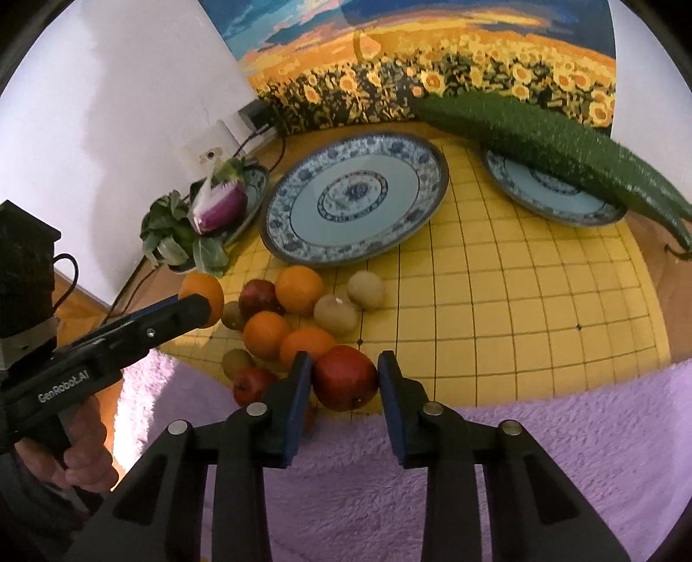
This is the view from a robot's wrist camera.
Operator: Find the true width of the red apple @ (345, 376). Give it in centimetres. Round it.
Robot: roughly 3 cm
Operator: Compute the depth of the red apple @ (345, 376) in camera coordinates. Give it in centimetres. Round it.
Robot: roughly 11 cm
